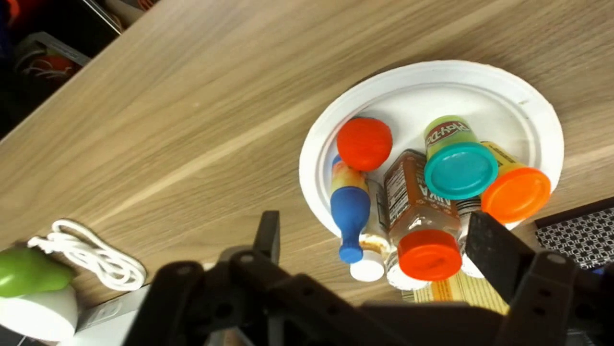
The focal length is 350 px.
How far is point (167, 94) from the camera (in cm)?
30.7
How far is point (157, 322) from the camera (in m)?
0.086
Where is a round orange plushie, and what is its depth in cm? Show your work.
Pixel: (364, 144)
Endpoints: (336, 144), (392, 144)
Apparent size = 392 - 336 = 56 px
Actual size ≈ 4.3 cm
Depth = focal length · actual size / apparent size = 350 · 4.3 / 56 = 26.9 cm
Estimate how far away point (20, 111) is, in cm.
91.9
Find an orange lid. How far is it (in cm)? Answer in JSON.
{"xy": [516, 194], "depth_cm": 26.1}
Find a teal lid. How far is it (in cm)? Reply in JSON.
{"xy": [461, 170], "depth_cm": 25.0}
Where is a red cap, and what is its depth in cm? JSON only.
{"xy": [429, 255], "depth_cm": 24.0}
